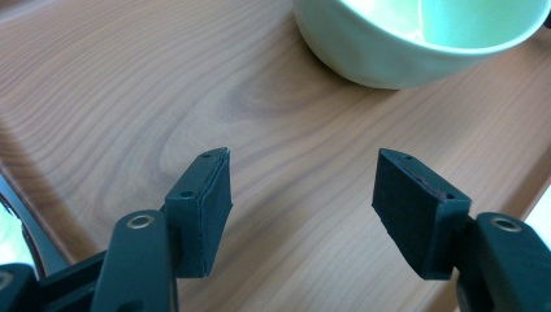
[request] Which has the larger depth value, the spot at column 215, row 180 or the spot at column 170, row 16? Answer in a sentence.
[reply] As for the spot at column 215, row 180 and the spot at column 170, row 16, the farther away is the spot at column 170, row 16.
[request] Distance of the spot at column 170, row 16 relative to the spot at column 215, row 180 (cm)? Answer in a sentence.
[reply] The distance from the spot at column 215, row 180 to the spot at column 170, row 16 is 12.4 centimetres.
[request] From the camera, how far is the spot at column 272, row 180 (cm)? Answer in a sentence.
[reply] Relative to the camera, the spot at column 272, row 180 sits at a depth of 14.5 centimetres.
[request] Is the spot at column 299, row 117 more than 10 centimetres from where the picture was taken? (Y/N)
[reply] Y
